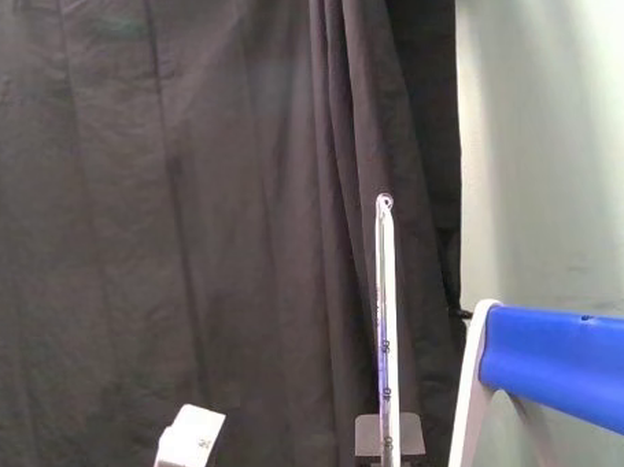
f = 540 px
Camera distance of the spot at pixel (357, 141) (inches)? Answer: Depth: 36.0 in.
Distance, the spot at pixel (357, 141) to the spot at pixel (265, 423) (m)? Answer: Estimated: 0.638 m.
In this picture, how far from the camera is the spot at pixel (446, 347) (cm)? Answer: Roughly 89.1 cm from the viewpoint.
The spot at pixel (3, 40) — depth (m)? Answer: Close to 1.222 m.
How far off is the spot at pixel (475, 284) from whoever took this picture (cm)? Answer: Approximately 130.6 cm.
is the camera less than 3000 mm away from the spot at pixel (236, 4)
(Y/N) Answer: Y
